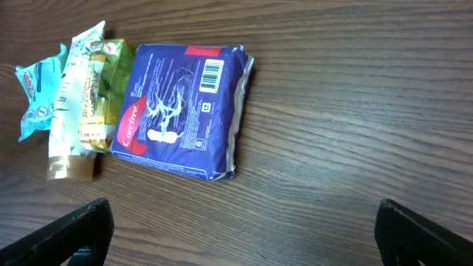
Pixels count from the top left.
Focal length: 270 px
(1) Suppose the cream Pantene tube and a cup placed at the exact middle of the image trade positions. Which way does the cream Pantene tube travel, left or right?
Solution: right
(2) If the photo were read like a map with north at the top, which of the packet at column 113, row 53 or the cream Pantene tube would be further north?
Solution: the packet
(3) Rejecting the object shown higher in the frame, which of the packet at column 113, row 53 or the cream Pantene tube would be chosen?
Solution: the cream Pantene tube
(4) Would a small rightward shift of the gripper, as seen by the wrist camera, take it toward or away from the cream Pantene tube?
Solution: away from
